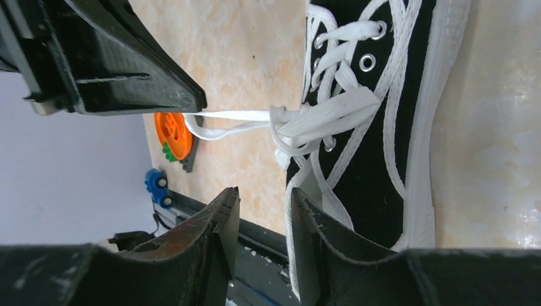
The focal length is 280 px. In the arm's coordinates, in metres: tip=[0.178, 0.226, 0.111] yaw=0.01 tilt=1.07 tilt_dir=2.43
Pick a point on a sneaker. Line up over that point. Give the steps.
Sneaker: at (352, 140)
Where the gripper would land: (302, 182)
Offset right in the image ~ 0.031 m
Offset up in the image ~ 0.031 m
Image right, in the arm's axes = (cos(yaw), sin(yaw)) = (cos(0.01), sin(0.01)) = (1.000, 0.010)
Image up, in the arm's axes = (-sin(yaw), cos(yaw)) = (-0.010, 1.000)
Move = offset right * image right + offset up * image up = 0.031 * (1.000, 0.010) + 0.031 * (-0.010, 1.000) = (0.031, 0.031) m
Goal = tip + move = (0.178, 0.226) + (0.031, 0.031) = (0.209, 0.257) m
Length of the move = sqrt(0.031**2 + 0.031**2) = 0.044 m
Already lined up (within 0.02 m)? 0.044 >= 0.02, so no
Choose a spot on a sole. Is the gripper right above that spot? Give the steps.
Sole: at (422, 233)
Where the gripper would land: (302, 182)
Offset right in the image ~ 0.052 m
Offset up in the image ~ -0.027 m
Image right, in the arm's axes = (cos(yaw), sin(yaw)) = (cos(0.01), sin(0.01)) = (1.000, 0.010)
Image up, in the arm's axes = (-sin(yaw), cos(yaw)) = (-0.010, 1.000)
Move = offset right * image right + offset up * image up = 0.052 * (1.000, 0.010) + (-0.027) * (-0.010, 1.000) = (0.052, -0.026) m
Goal = tip + move = (0.178, 0.226) + (0.052, -0.026) = (0.230, 0.200) m
Length of the move = sqrt(0.052**2 + (-0.026)**2) = 0.058 m
Lined up (within 0.02 m)? 0.058 >= 0.02, so no
